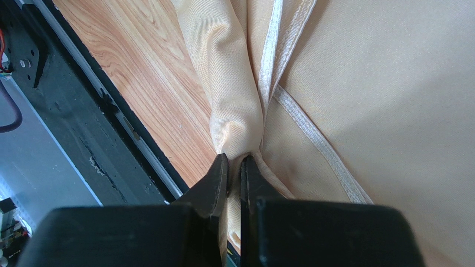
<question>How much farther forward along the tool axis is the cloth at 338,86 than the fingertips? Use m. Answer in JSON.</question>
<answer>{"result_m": 0.014}</answer>
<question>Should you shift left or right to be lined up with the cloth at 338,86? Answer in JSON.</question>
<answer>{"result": "right"}</answer>
